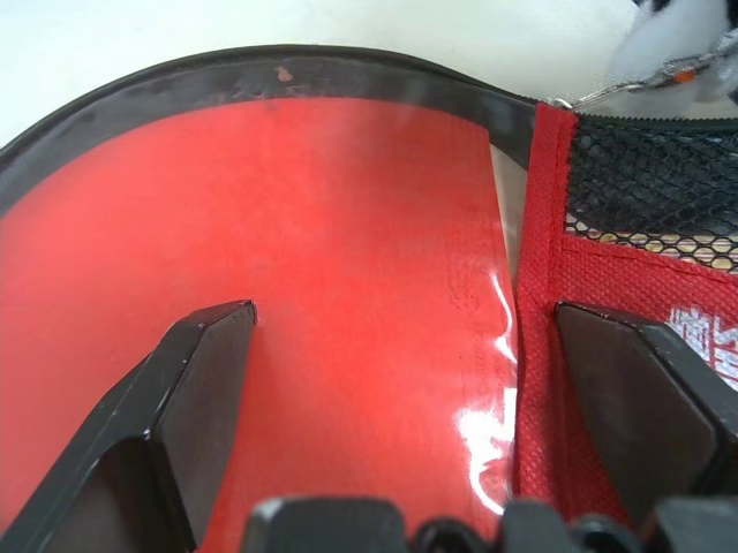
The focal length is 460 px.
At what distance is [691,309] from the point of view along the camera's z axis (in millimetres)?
97

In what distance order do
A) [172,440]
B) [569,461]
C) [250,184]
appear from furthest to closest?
1. [250,184]
2. [569,461]
3. [172,440]

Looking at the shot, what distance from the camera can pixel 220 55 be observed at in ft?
0.45

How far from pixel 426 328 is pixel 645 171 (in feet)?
0.22

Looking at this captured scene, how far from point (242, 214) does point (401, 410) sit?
6.4cm

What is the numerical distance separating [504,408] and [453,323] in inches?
0.83

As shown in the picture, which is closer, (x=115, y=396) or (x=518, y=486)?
(x=115, y=396)

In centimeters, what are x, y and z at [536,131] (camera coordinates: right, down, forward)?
(4.4, -3.8, 11.8)

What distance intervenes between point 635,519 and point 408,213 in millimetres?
78

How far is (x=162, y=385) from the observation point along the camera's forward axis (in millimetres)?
64

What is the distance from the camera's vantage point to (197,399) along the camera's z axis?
7.0 cm

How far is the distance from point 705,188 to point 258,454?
11.7 centimetres

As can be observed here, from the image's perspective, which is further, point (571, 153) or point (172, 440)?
point (571, 153)

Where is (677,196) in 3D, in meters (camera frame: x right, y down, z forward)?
(0.073, -0.019, 0.106)

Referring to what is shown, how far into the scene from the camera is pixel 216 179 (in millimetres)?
125

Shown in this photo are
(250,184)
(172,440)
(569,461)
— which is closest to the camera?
(172,440)

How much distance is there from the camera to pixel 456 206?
11.7cm

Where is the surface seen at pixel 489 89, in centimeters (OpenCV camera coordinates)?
(3.6, -5.6, 13.4)

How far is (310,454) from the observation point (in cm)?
9.2

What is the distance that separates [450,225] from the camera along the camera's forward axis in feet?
0.38

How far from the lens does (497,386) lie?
0.313 feet

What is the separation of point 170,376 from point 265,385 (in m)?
0.04
